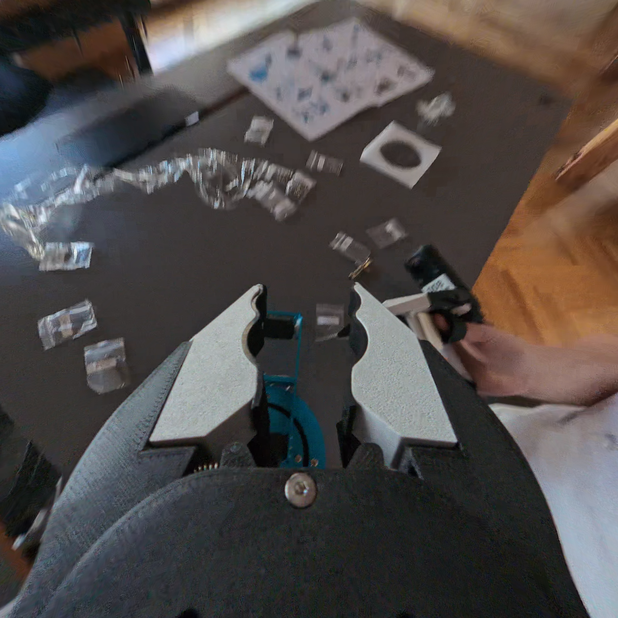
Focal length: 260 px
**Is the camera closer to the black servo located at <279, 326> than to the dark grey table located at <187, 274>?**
Yes.

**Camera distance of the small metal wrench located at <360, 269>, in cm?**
That's 39.9 cm.

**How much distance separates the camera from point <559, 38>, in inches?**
131.0 in.

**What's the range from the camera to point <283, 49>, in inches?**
That's 23.4 in.

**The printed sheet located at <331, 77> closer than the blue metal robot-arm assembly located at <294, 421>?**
No.

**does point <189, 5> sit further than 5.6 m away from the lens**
No.

